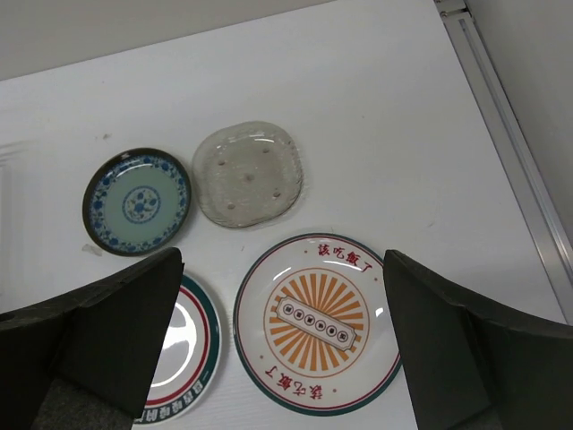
- true width of the small teal plate at (138, 194) (cm): 15
- closer: the pale plate at (317, 347) or the small teal plate at (138, 194): pale plate
